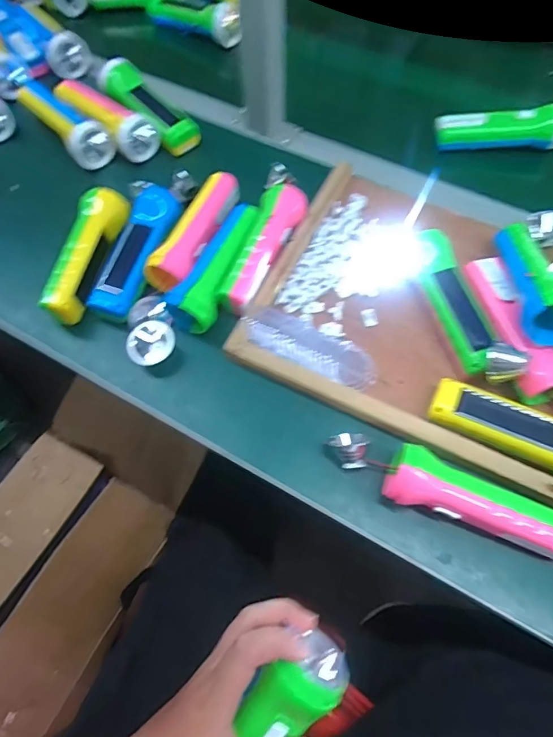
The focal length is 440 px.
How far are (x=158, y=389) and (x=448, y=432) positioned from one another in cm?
29.2

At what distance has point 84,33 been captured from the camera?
78.1 cm

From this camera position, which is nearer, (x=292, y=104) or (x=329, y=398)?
(x=329, y=398)

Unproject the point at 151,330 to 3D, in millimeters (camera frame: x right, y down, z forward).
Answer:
(-128, -39, 449)

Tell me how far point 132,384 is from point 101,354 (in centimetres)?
5.1

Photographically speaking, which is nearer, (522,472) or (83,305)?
(522,472)

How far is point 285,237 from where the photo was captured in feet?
1.635

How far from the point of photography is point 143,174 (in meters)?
0.602

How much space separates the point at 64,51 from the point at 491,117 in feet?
2.037

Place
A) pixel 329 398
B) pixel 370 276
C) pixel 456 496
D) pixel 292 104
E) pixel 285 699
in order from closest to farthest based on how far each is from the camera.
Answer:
pixel 285 699 < pixel 456 496 < pixel 329 398 < pixel 370 276 < pixel 292 104

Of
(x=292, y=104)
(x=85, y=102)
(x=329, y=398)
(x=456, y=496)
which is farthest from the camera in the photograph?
(x=292, y=104)

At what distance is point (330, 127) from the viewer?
0.948 m

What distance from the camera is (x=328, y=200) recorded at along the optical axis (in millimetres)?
529

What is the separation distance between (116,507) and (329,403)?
1.517 ft

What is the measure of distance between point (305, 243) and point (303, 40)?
59.2 cm

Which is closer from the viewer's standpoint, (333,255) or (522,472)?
(522,472)

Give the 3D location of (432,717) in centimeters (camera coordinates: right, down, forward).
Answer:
(14.6, 32.7, 40.9)

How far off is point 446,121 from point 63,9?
26.76 inches

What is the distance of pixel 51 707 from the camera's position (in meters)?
0.685

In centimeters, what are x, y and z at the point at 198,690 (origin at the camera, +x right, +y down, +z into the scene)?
(-4.9, 20.4, 27.6)

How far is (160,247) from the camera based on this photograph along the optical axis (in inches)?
18.42

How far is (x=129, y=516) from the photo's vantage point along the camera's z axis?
2.403ft

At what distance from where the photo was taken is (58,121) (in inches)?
22.87
